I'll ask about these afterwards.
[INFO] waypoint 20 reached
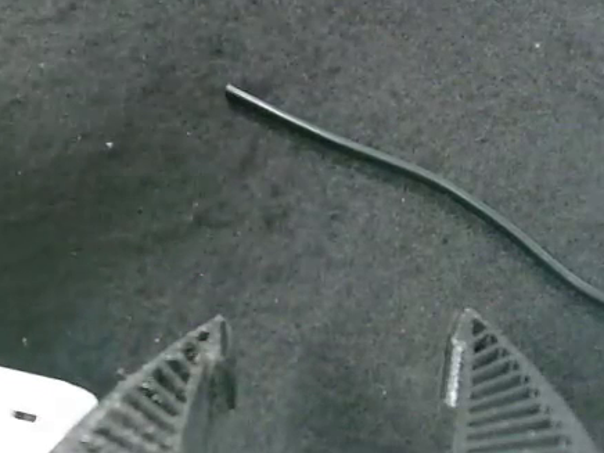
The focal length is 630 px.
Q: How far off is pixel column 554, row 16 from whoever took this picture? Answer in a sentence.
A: Along the camera's viewing axis, pixel column 554, row 16 is 7.8 inches out.
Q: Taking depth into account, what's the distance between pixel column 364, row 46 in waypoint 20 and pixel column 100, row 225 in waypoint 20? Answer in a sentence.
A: In the real scene, pixel column 364, row 46 in waypoint 20 and pixel column 100, row 225 in waypoint 20 are separated by 3.7 inches, point to point.
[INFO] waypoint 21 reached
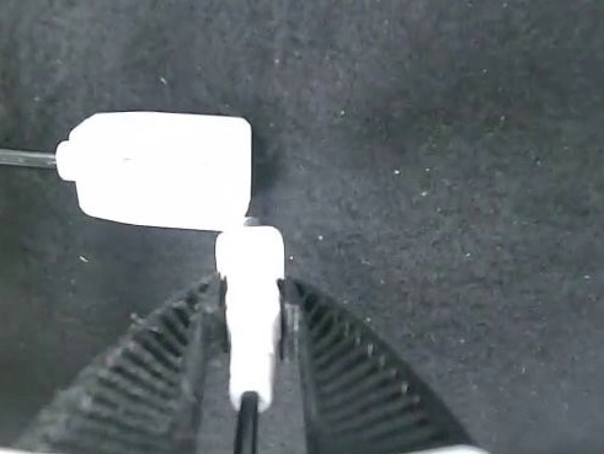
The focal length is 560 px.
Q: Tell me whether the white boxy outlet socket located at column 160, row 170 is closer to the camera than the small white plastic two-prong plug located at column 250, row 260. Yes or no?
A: No.
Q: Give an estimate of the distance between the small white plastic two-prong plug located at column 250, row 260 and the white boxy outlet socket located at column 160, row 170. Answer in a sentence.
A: The real-world distance between the small white plastic two-prong plug located at column 250, row 260 and the white boxy outlet socket located at column 160, row 170 is approximately 1.8 inches.
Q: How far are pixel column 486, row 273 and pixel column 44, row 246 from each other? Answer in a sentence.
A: As the crow flies, pixel column 486, row 273 to pixel column 44, row 246 is 5.8 inches.
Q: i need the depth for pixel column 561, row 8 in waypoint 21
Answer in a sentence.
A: Along the camera's viewing axis, pixel column 561, row 8 in waypoint 21 is 5.7 inches out.
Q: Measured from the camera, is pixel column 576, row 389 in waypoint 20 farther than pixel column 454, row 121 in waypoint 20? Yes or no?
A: No.
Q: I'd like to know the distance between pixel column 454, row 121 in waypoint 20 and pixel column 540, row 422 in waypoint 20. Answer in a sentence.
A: The estimated distance from pixel column 540, row 422 in waypoint 20 to pixel column 454, row 121 in waypoint 20 is 4.1 inches.
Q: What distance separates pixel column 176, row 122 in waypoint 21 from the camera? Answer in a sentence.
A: The estimated depth of pixel column 176, row 122 in waypoint 21 from the camera is 6.0 inches.
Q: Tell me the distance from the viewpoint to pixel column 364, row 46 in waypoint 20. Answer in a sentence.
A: Pixel column 364, row 46 in waypoint 20 appears at a camera distance of 7.5 inches.
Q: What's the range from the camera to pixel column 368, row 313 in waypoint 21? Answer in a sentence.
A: The depth of pixel column 368, row 313 in waypoint 21 is 7.7 inches.
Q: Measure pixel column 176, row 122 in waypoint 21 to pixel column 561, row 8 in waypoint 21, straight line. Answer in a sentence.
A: A string stretched from pixel column 176, row 122 in waypoint 21 to pixel column 561, row 8 in waypoint 21 would measure 4.2 inches.
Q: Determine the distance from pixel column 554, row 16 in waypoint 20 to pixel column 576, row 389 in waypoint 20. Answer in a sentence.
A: The distance from pixel column 554, row 16 in waypoint 20 to pixel column 576, row 389 in waypoint 20 is 4.4 inches.
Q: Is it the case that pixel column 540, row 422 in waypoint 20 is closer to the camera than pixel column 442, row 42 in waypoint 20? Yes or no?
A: Yes.
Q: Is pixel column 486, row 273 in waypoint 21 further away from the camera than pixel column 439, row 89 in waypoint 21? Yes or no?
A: Yes.
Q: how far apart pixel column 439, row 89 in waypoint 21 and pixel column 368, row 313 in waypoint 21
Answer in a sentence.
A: As the crow flies, pixel column 439, row 89 in waypoint 21 to pixel column 368, row 313 in waypoint 21 is 3.1 inches.
